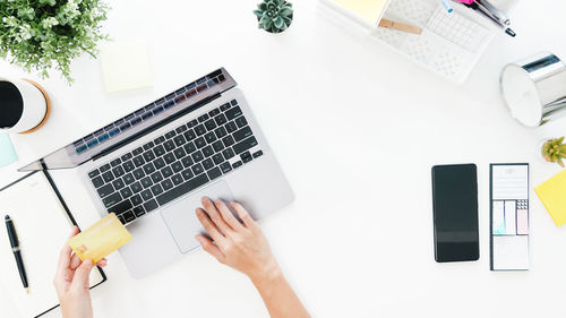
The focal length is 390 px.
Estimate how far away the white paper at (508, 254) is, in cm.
92.5
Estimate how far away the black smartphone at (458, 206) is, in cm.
92.7
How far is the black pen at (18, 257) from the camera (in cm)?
89.7
